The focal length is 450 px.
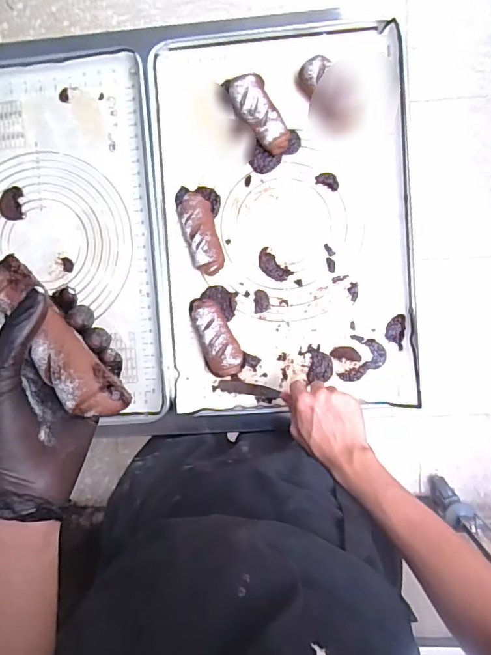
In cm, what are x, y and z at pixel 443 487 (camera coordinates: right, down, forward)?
(58.4, 47.1, 133.9)

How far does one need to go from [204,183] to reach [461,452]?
3.782 feet

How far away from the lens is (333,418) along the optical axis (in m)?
0.579

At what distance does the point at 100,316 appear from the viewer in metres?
0.747

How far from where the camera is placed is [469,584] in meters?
0.427

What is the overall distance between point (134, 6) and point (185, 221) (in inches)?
40.78

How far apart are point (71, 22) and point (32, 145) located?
90.0cm

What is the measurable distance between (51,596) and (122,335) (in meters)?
0.467

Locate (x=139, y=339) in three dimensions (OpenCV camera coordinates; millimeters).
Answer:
(-174, 20, 744)

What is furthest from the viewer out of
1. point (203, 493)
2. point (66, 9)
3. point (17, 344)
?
point (66, 9)

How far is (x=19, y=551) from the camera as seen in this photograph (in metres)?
0.291

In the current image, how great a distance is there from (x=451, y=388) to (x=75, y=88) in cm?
132.2

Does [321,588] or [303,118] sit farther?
[303,118]

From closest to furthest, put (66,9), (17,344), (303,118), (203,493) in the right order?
1. (17,344)
2. (203,493)
3. (303,118)
4. (66,9)

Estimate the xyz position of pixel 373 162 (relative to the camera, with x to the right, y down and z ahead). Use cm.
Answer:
(19.7, -25.5, 70.1)

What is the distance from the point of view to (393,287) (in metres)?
0.711

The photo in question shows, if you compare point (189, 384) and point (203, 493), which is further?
point (189, 384)

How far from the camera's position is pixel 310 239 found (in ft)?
2.345

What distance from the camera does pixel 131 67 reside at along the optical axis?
2.302 ft

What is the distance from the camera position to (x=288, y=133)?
26.94 inches

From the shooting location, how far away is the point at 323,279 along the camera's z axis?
28.27 inches

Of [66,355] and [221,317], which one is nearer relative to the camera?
[66,355]

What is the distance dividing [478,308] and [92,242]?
1174mm
